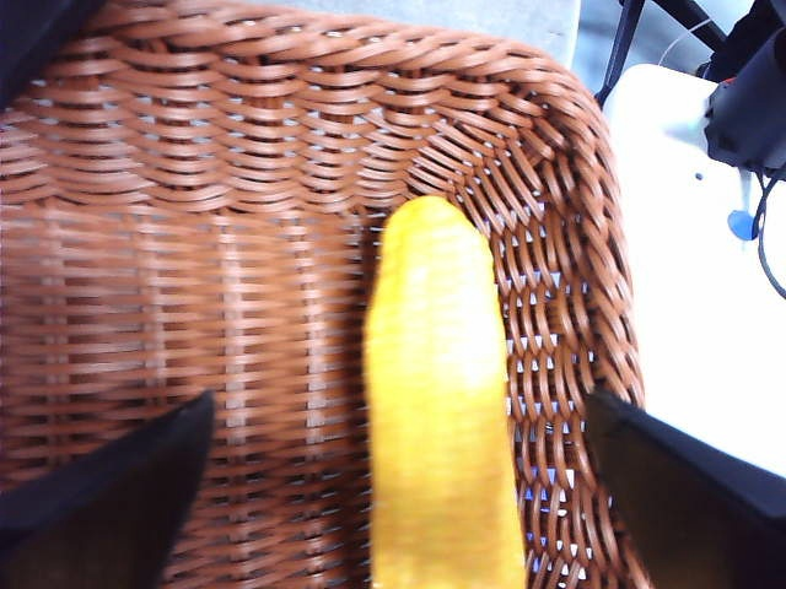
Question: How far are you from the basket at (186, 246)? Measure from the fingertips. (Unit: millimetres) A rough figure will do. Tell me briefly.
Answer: Distance from the claw tips to the basket at (186, 246) is estimated at 114 mm.

